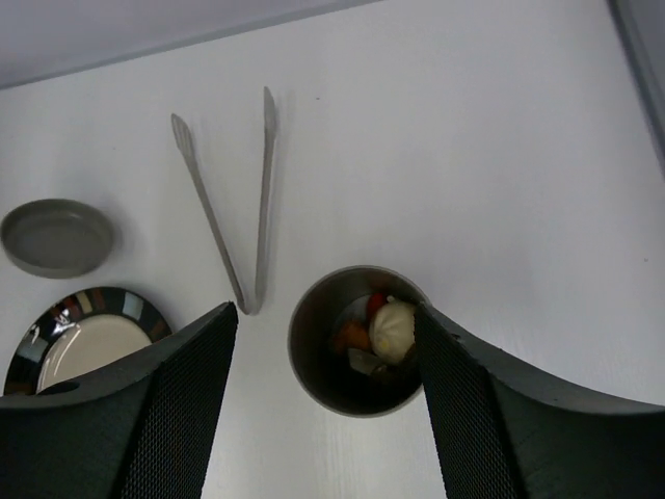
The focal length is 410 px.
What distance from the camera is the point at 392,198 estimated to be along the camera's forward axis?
1.517ft

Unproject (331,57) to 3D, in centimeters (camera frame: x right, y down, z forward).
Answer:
(-0.1, -25.3, 52.4)

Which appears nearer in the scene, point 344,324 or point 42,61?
point 344,324

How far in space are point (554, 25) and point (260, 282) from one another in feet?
1.515

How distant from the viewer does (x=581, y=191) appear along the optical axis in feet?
1.398

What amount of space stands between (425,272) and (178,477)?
1.214ft

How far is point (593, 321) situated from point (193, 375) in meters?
0.414

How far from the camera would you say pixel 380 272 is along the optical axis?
30.1 cm

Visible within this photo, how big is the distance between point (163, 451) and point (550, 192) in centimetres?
45.2

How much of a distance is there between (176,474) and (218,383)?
3.4cm

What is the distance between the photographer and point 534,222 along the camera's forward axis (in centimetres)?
42.7

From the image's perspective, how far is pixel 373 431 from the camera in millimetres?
408

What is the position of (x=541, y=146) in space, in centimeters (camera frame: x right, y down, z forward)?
(23.1, -11.8, 44.6)

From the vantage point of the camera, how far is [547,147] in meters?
0.444

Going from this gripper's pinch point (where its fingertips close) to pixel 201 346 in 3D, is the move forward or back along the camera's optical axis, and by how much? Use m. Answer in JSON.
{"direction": "back", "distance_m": 0.042}

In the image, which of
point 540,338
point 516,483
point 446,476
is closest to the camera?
point 516,483

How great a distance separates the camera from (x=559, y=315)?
1.318ft

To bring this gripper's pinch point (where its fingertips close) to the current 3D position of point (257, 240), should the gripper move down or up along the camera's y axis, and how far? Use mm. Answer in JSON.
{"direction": "up", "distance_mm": 35}

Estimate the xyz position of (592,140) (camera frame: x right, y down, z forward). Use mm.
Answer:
(283, -122, 437)

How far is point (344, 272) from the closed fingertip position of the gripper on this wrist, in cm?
15.3

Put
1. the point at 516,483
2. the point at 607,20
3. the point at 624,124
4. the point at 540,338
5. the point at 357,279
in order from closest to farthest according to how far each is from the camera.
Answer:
the point at 516,483 → the point at 357,279 → the point at 540,338 → the point at 624,124 → the point at 607,20

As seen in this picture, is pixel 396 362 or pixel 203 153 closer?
pixel 396 362

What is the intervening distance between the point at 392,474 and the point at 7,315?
512 millimetres

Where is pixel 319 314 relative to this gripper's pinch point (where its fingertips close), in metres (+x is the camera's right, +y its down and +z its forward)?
(-0.008, 0.033, 0.207)

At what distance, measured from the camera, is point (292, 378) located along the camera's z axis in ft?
1.425

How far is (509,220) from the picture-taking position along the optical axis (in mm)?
432

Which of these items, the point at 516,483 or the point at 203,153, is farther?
the point at 203,153
